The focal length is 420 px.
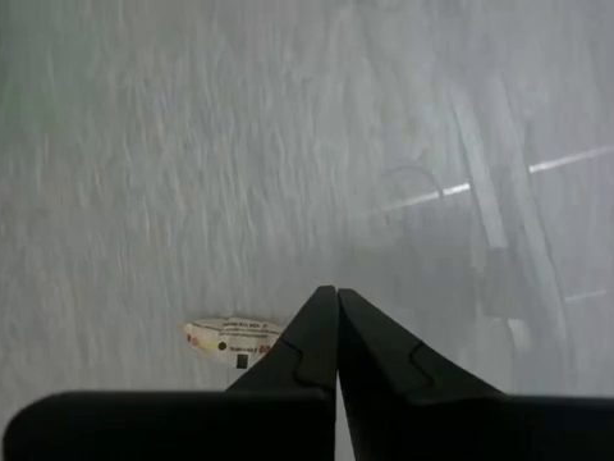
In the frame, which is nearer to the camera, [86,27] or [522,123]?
[522,123]

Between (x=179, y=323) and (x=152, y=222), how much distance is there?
6.7cm

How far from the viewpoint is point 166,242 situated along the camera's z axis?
26.5 centimetres

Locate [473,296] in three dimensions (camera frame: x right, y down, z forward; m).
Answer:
(0.086, 0.034, 0.216)

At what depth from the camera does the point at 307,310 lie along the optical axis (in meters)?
0.089

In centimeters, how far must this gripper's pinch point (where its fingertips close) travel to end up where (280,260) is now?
13.7

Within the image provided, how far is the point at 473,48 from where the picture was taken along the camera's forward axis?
0.705 feet

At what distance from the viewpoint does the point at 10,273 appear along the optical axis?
299mm

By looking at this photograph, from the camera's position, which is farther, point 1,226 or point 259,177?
point 1,226

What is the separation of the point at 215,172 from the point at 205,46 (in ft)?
0.259

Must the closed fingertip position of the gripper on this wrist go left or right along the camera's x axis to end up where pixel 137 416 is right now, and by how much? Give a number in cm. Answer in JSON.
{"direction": "left", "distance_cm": 2.3}

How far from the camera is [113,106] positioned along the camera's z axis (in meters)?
0.276

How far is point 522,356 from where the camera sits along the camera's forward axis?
0.210m

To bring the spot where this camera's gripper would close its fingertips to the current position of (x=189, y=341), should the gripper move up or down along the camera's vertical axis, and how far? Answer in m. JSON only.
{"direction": "down", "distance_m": 0.046}

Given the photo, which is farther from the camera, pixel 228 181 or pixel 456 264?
pixel 228 181

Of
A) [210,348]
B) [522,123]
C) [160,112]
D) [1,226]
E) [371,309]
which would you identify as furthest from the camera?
[1,226]

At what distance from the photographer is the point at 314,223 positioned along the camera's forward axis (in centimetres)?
23.9

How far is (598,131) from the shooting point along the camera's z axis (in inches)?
7.87

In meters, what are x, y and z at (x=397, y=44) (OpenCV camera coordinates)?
(0.049, -0.101, 0.226)

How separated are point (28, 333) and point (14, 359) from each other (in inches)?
0.94

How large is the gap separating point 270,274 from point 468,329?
11.2 cm

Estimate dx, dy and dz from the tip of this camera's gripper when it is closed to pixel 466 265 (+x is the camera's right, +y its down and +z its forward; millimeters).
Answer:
(74, -1, 107)

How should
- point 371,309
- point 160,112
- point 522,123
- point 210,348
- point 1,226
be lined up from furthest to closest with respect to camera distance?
point 1,226 → point 160,112 → point 210,348 → point 522,123 → point 371,309

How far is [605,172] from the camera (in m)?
0.199

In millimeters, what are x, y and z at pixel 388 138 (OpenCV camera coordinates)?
(44, -50, 227)

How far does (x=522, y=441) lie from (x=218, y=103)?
0.821ft

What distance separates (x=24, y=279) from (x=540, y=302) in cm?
33.3
